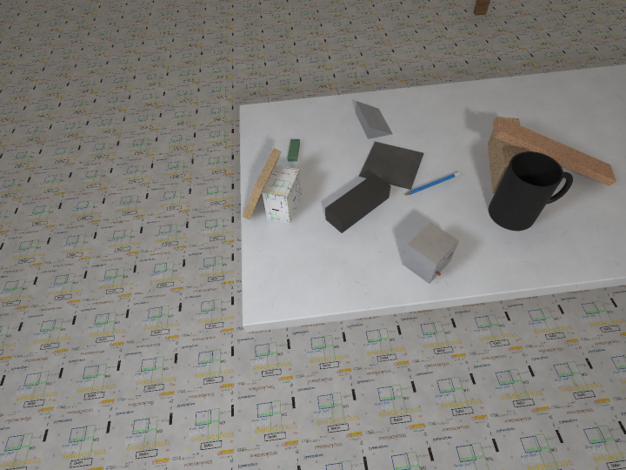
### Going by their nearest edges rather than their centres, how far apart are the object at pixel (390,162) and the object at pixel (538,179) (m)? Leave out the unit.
0.142

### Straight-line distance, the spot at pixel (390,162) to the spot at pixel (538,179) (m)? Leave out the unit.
0.264

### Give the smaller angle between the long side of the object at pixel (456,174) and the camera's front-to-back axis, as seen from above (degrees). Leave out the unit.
68

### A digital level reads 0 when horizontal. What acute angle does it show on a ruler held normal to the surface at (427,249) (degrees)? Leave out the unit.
90

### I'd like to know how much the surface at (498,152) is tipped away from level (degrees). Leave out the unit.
89

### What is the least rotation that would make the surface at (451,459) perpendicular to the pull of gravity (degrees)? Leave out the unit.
0

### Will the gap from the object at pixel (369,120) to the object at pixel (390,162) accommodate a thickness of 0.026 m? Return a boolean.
false

